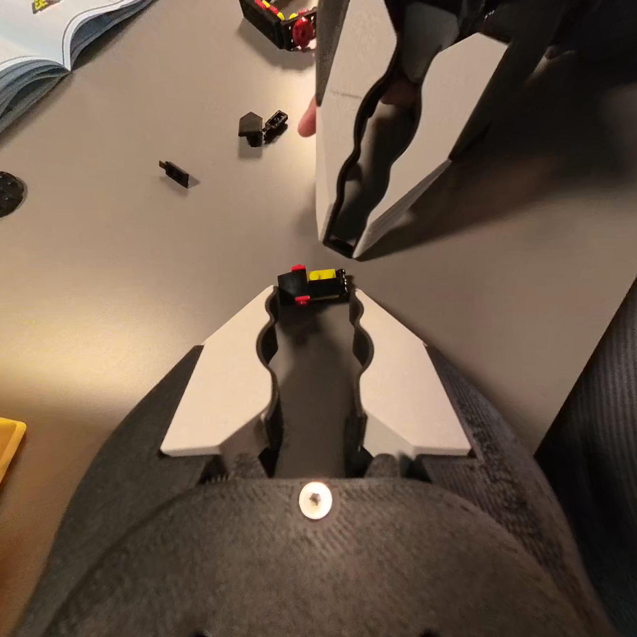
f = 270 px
Given the spot at pixel (338, 248) and the spot at pixel (374, 460), return the one closer to the camera. It looks like the spot at pixel (374, 460) is nearer.
Is the spot at pixel (590, 65) further away from the camera than the spot at pixel (130, 395)? Yes or no? yes
What distance is the spot at pixel (392, 258) from the camera at? About 163 mm from the camera.
what depth is the spot at pixel (237, 172) at Depth: 177 mm.
Distance of the spot at pixel (132, 214) from the lens? Close to 165 mm.
Estimate the distance that separates the spot at pixel (590, 65) and the spot at pixel (132, 214). About 369 mm apart.
Checking: how far is the spot at pixel (392, 258) from the spot at pixel (237, 172)? It's about 116 mm.
